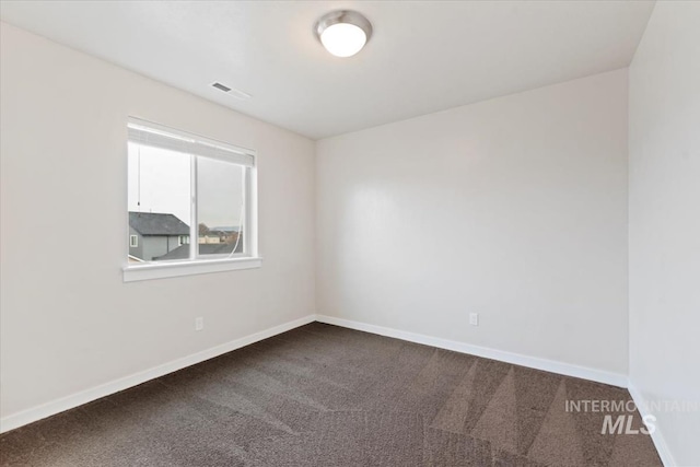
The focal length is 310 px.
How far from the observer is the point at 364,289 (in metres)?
3.92

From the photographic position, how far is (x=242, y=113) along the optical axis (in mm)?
3354

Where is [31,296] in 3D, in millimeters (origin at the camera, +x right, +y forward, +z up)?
(-2082, 2008, -414)

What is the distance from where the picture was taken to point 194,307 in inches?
115

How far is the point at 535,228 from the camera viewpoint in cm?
282

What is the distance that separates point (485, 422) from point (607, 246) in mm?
1737

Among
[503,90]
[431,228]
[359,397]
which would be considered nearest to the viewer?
[359,397]

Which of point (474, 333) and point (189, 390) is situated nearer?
point (189, 390)

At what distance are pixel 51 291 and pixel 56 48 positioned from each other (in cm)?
167

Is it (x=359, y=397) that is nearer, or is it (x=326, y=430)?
(x=326, y=430)

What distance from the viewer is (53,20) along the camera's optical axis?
190 cm

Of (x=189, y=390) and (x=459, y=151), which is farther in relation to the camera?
(x=459, y=151)

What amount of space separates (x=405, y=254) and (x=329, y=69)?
6.85 feet

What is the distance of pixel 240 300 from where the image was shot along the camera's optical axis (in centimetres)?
335

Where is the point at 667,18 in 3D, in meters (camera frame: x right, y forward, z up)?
(1.69, 1.63, 1.14)

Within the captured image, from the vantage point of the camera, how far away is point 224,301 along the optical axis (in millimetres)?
3199

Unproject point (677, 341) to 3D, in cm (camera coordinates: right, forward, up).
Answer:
(163, 153, -54)

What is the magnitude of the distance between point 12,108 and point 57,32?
0.58m

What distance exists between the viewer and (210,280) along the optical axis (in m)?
3.08

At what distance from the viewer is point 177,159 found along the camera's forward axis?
9.64ft

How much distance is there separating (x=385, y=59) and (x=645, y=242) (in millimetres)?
2201

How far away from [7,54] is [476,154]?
366 cm

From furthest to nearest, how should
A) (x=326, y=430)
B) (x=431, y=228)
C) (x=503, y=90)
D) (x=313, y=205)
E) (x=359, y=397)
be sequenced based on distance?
1. (x=313, y=205)
2. (x=431, y=228)
3. (x=503, y=90)
4. (x=359, y=397)
5. (x=326, y=430)
